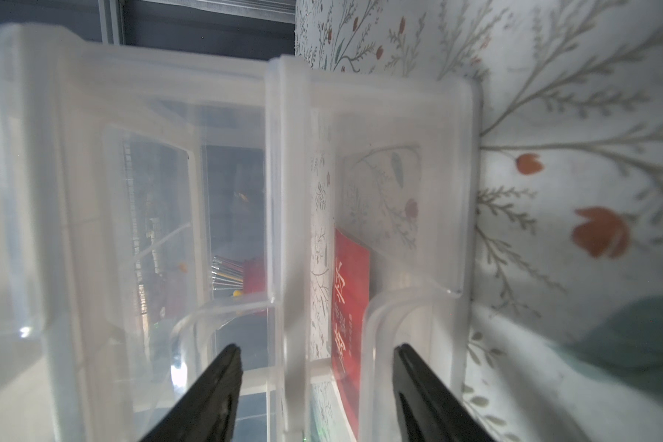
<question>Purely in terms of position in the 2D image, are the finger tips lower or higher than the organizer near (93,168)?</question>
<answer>Lower</answer>
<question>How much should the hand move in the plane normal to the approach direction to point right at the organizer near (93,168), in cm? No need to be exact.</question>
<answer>Left: 8 cm and up: 6 cm</answer>
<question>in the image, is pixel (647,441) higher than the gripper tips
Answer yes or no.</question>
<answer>No</answer>
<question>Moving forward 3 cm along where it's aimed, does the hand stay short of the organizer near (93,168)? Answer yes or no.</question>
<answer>No</answer>
